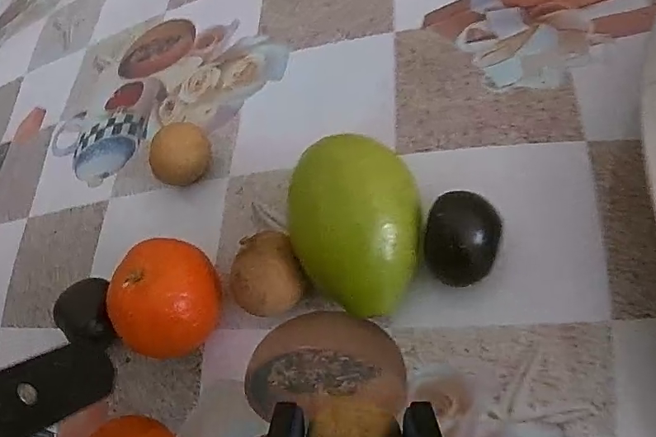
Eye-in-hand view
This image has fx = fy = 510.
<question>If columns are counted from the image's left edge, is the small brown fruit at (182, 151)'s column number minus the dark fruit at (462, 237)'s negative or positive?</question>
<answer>negative</answer>
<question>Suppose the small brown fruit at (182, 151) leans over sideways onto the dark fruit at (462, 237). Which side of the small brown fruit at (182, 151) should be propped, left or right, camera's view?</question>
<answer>right</answer>
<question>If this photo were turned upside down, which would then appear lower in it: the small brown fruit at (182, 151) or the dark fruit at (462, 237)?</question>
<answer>the small brown fruit</answer>
